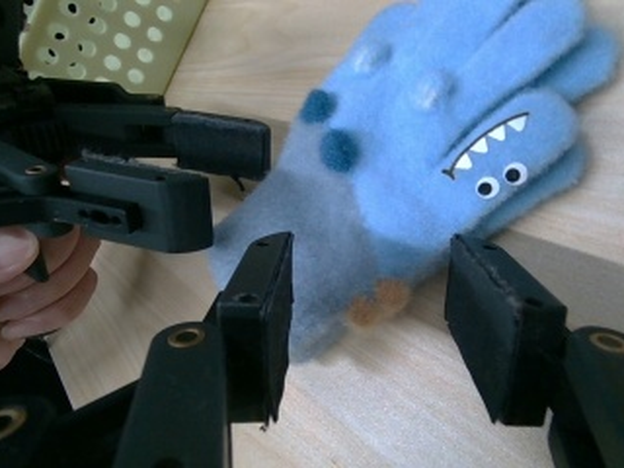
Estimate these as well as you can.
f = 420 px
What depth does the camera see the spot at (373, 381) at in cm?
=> 12.6
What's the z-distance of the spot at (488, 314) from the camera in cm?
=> 7.4
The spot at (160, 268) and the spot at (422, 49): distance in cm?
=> 17.4
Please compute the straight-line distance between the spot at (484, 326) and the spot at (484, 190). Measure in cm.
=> 4.3
